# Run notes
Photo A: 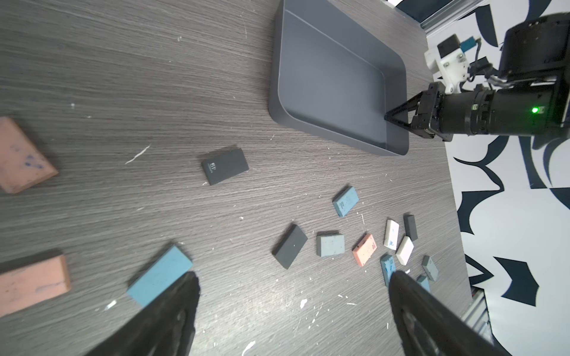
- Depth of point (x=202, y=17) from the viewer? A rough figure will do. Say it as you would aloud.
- nine inches
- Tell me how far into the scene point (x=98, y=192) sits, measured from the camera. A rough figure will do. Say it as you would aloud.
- six inches
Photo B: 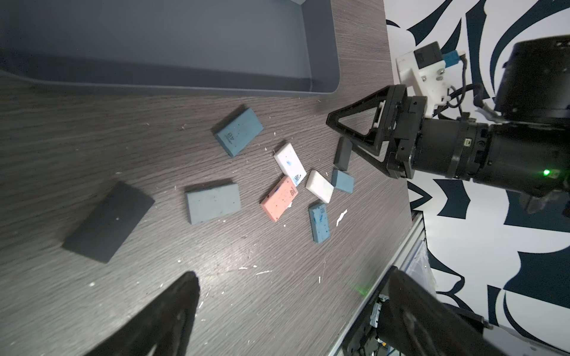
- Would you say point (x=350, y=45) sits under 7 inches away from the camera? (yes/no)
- no
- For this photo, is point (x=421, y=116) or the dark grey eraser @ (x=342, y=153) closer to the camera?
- point (x=421, y=116)
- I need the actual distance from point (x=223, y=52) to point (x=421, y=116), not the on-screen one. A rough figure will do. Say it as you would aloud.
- eight inches
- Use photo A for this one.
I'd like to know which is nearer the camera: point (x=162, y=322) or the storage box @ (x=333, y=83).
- point (x=162, y=322)
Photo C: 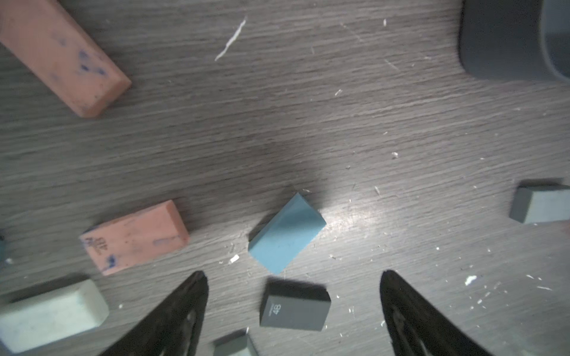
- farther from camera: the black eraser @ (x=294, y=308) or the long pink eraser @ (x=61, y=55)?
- the black eraser
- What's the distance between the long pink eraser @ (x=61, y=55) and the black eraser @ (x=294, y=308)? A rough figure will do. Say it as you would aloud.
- seven inches
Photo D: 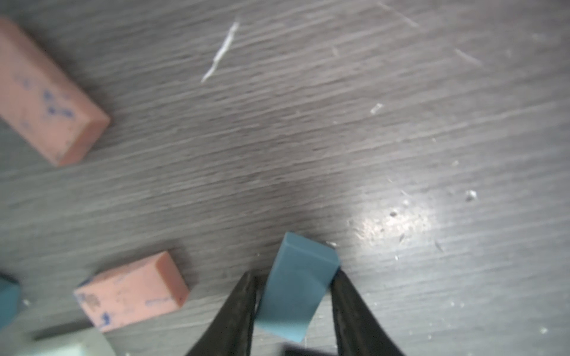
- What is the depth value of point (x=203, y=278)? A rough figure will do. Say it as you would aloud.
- four inches
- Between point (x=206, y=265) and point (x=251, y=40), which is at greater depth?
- point (x=206, y=265)
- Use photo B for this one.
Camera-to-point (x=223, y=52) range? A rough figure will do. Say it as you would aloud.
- seven inches
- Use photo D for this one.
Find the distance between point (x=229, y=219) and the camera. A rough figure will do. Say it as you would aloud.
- three inches
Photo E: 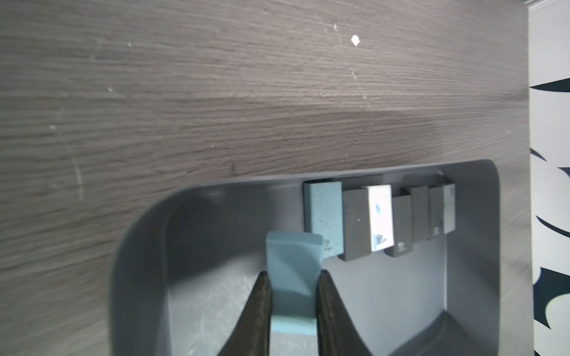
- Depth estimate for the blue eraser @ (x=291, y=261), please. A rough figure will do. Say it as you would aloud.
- three inches
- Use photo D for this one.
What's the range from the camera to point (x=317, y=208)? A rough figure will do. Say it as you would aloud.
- three inches
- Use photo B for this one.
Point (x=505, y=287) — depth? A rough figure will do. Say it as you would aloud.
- twenty inches
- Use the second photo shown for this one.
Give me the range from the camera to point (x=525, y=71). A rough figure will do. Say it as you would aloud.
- six inches
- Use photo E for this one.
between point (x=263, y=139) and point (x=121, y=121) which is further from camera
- point (x=263, y=139)
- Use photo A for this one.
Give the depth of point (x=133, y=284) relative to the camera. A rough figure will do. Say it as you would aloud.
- six inches
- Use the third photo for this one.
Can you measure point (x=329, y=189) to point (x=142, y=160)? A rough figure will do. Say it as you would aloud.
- four inches
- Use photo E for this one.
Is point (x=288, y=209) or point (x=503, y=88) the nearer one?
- point (x=288, y=209)
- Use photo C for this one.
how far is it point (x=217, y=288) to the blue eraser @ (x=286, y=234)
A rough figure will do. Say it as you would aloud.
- two inches
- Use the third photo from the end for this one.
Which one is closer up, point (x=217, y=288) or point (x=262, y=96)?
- point (x=262, y=96)
